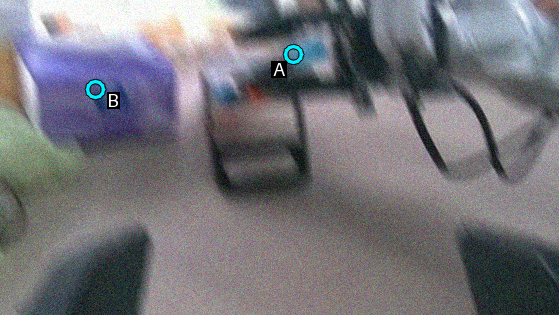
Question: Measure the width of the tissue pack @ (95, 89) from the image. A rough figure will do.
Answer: 83 mm

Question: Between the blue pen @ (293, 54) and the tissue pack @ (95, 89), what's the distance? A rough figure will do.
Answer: 158 mm

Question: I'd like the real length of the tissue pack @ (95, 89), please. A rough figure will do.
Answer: 124 mm

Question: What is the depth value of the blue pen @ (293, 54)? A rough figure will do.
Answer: 336 mm

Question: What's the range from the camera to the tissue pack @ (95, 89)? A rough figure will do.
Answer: 380 mm

